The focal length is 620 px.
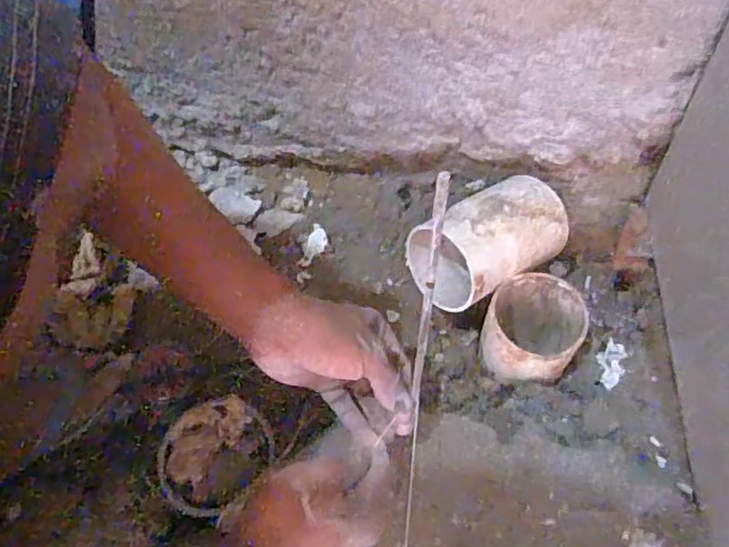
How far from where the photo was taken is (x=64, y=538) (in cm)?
47.9

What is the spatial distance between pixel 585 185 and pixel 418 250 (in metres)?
0.196

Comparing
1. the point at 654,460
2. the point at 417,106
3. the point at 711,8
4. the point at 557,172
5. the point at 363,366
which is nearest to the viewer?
the point at 363,366

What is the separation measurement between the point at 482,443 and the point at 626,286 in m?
0.242

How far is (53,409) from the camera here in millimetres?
523

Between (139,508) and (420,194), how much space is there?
1.315 ft

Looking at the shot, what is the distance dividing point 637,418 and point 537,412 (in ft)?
0.287

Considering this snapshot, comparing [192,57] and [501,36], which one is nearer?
[501,36]

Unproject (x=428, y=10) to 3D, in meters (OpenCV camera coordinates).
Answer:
(0.051, -0.211, 0.497)

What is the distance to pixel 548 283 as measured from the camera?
1.950ft

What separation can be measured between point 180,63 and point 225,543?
42.3 centimetres

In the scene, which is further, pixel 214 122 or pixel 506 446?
pixel 214 122

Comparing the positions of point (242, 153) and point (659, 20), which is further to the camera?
point (242, 153)

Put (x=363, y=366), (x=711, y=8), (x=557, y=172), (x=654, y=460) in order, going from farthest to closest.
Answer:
(x=557, y=172)
(x=654, y=460)
(x=711, y=8)
(x=363, y=366)

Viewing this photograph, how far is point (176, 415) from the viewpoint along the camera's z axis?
1.760 ft

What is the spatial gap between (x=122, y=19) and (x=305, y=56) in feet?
0.535

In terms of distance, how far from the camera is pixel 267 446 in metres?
0.530

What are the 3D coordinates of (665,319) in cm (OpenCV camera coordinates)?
(28.9, 4.4, 59.4)

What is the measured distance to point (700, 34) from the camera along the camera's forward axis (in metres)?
0.488

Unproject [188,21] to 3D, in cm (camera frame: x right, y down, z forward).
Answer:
(-15.3, -21.9, 53.8)

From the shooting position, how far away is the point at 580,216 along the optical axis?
2.171ft

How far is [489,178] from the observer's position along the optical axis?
664mm

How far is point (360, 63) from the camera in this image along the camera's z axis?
1.808ft
